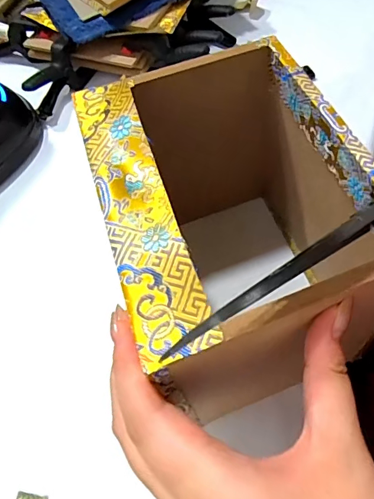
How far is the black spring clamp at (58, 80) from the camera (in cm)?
51.0
